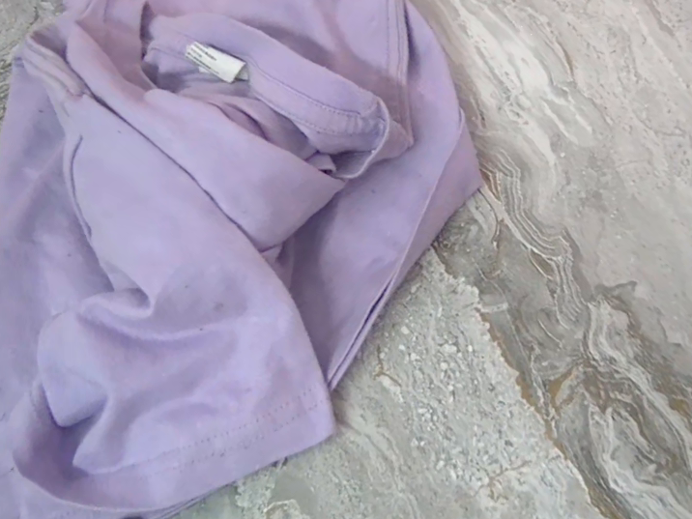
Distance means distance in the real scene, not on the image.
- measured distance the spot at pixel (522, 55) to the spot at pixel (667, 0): 0.088 m
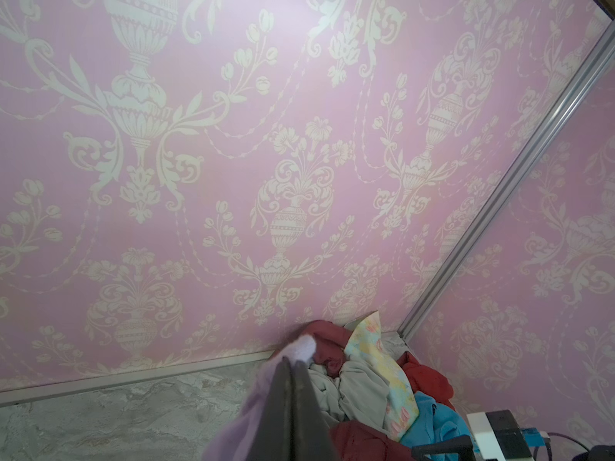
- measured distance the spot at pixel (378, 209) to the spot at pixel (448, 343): 0.560 m
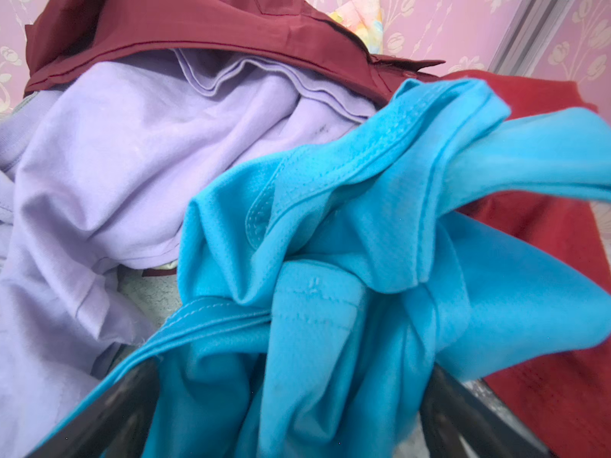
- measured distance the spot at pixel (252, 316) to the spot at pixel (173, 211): 0.092 m
